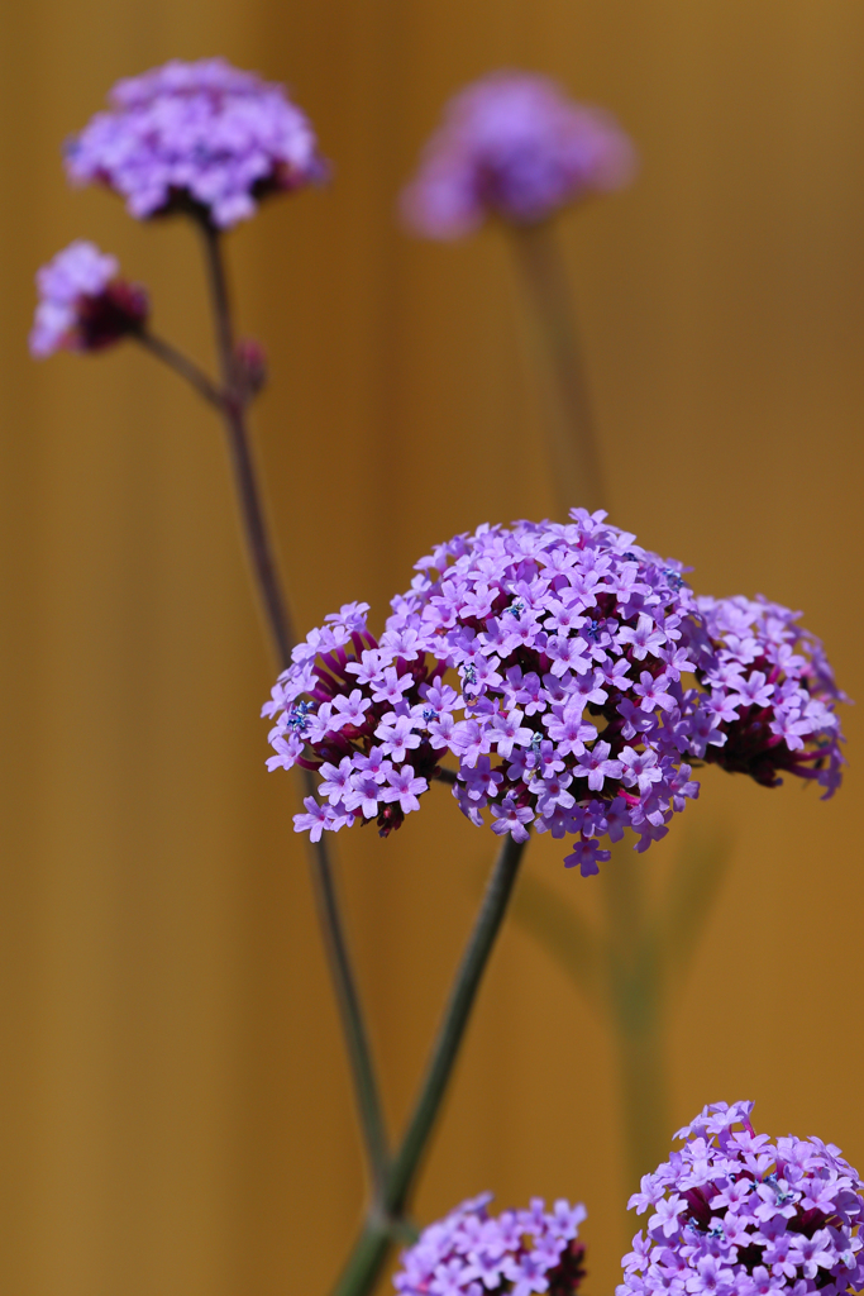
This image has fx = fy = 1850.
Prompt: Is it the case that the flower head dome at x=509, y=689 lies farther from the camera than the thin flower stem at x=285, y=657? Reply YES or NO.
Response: NO.

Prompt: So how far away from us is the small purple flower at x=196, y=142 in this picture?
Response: The small purple flower at x=196, y=142 sits about 20.0 cm away.

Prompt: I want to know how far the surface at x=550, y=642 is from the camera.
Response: The depth is 16.5 cm.

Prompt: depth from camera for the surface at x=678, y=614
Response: Depth: 16.9 cm.

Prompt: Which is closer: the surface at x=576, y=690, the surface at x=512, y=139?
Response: The nearer one is the surface at x=576, y=690.

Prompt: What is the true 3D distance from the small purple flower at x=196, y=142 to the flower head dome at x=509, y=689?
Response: Somewhere around 7.6 cm.

